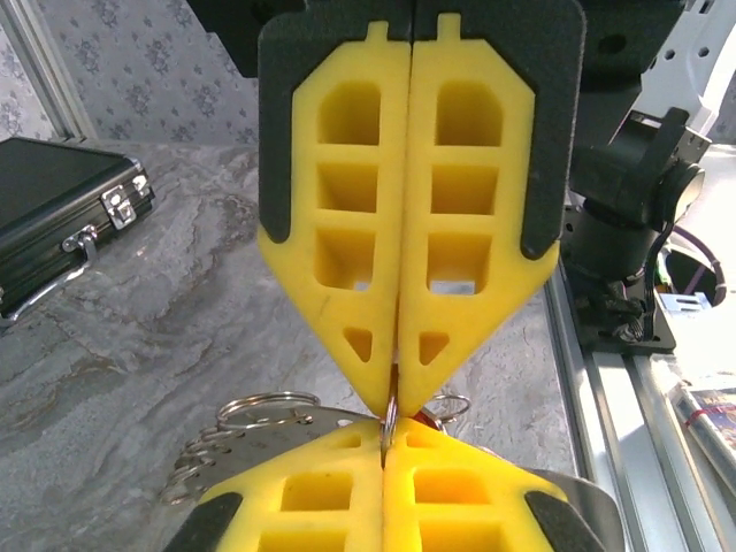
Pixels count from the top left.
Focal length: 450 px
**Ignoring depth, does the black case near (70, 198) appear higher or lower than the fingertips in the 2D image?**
Higher.

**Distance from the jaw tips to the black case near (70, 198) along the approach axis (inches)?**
13 inches.

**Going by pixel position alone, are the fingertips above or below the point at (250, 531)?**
Above.

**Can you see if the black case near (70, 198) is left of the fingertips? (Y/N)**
Y.

